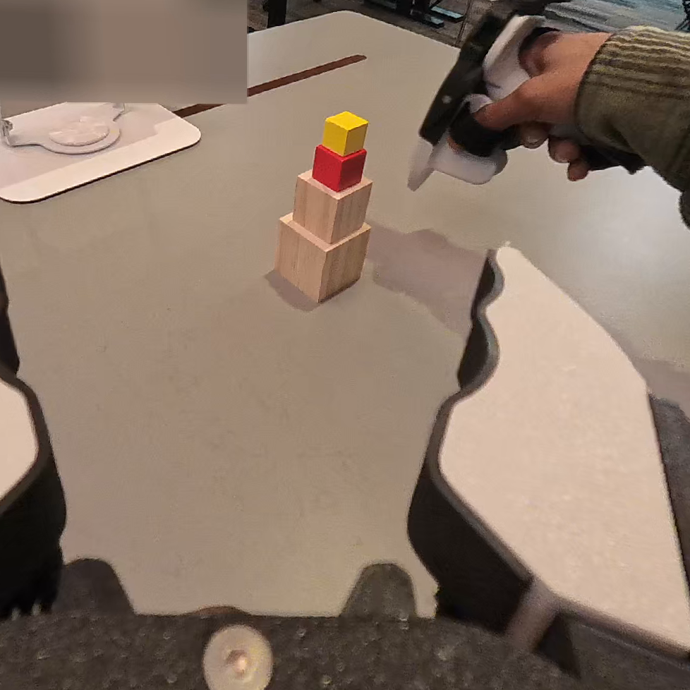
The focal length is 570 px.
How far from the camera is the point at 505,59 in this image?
375 millimetres

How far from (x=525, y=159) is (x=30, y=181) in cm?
51.9

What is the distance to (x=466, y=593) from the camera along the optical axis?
7.8 cm

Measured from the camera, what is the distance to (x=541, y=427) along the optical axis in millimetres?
85

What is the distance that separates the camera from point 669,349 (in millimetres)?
471

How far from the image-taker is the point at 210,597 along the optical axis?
11.27 inches

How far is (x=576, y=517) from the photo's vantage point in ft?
0.247

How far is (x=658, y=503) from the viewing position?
0.079 meters

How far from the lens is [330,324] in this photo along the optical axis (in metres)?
0.425

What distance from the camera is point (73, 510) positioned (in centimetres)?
29.7

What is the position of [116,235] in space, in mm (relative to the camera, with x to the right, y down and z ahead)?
(-198, -95, 451)

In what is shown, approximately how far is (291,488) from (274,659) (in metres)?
0.285

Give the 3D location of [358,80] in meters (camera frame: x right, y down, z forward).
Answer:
(0.013, -0.363, 0.744)

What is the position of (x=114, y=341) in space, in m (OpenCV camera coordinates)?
(-0.163, -0.004, 0.377)
